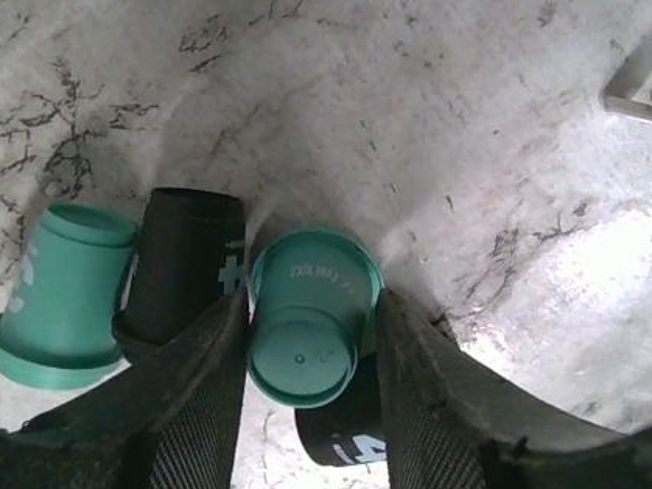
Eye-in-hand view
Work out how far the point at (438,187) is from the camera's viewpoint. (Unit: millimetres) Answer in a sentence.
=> The range from the camera to the point at (438,187) is 165 mm.
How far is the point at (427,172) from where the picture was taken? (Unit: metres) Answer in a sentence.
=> The distance between the lens and the point at (427,172) is 0.164 m.
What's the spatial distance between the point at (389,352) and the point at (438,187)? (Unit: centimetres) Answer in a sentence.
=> The straight-line distance between the point at (389,352) and the point at (438,187) is 5.9 cm.
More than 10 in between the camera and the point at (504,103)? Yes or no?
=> No
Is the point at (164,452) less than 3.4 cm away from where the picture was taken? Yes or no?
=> No
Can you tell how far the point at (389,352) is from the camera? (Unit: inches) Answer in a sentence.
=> The distance between the lens and the point at (389,352) is 4.8 in.
